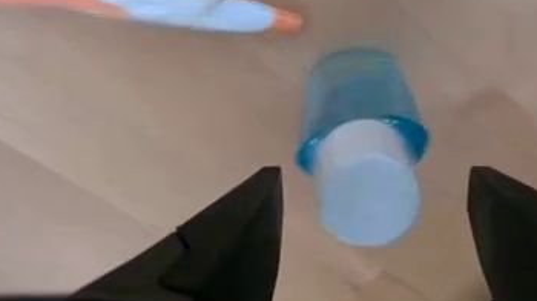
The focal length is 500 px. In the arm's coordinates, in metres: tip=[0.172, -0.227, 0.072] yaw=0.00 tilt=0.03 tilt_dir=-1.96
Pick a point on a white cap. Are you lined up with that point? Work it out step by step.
White cap: pixel (364, 145)
Spot straight below the gripper: (383, 189)
Gap right in the picture ~ -0.004 m
Gap up in the picture ~ 0.008 m
Picture right, in the arm's axes = (cos(yaw), sin(yaw)) = (cos(0.00), sin(0.00)) = (1.000, 0.000)
Picture up, in the arm's axes = (-sin(yaw), cos(yaw)) = (0.000, 1.000)
Move = gap right * picture right + gap up * picture up = -0.004 * (1.000, 0.000) + 0.008 * (0.000, 1.000) = (-0.004, 0.008) m
Goal = tip + move = (0.172, -0.227) + (-0.004, 0.008) = (0.168, -0.219) m
Length of the move = sqrt((-0.004)**2 + 0.008**2) = 0.009 m
Lined up (within 0.02 m)? 0.009 < 0.02, so yes
